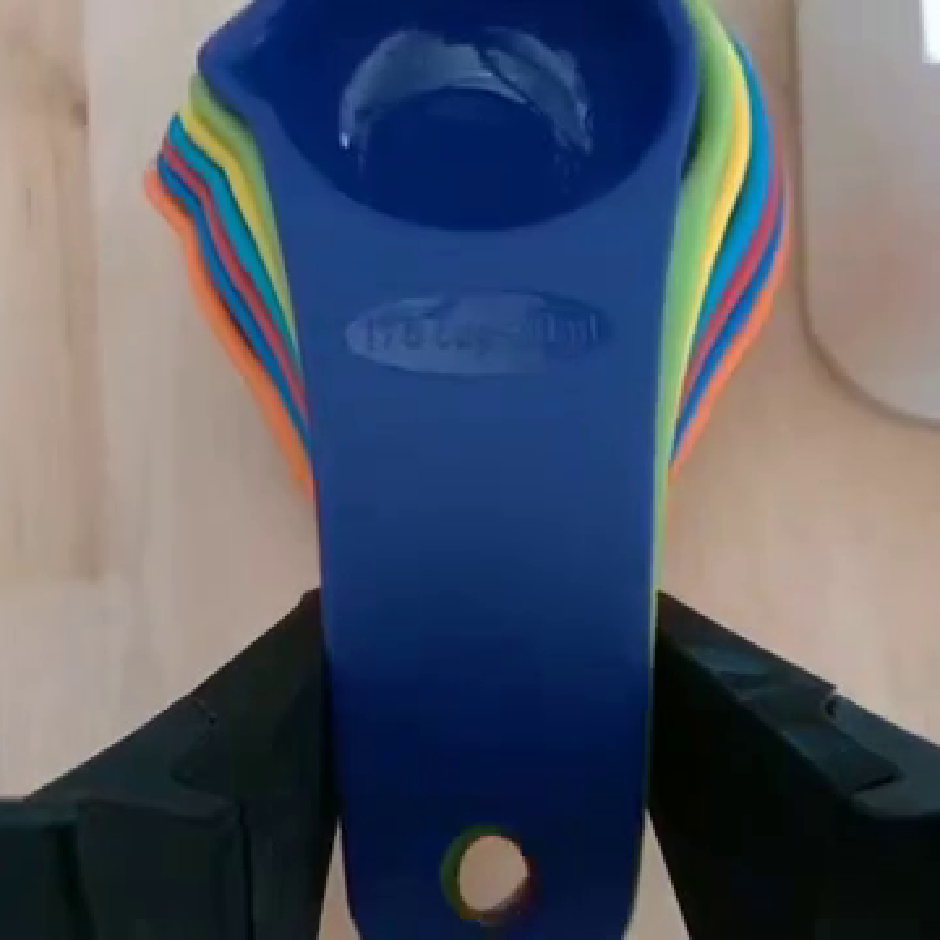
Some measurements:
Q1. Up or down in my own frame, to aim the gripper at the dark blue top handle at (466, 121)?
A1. up

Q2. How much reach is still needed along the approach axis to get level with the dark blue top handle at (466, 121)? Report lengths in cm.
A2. 0.8 cm

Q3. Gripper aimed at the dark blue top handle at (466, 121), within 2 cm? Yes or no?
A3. no

